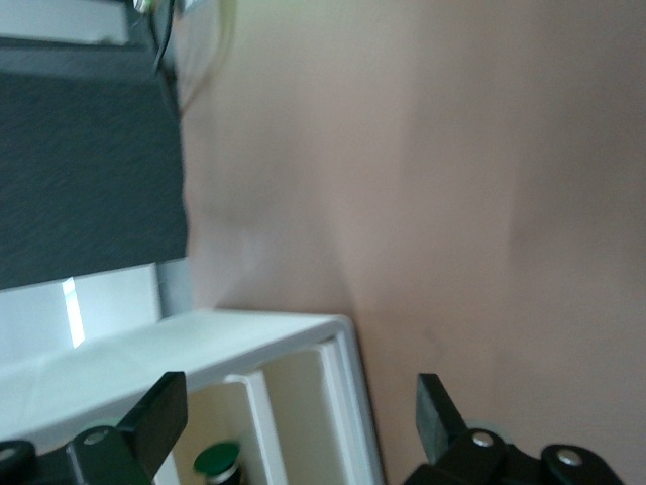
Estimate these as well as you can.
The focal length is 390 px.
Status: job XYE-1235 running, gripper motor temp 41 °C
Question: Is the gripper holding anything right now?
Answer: No, there's nothing between the two black fingers.

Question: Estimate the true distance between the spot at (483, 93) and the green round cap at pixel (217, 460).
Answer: 33 centimetres.

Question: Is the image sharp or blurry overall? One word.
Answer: Blurry

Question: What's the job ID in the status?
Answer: XYE-1235

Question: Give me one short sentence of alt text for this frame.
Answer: Two black gripper fingers in front of a white open compartment with a green-topped object inside, next to a plain pinkish-beige surface.

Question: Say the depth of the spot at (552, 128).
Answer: 17 centimetres.

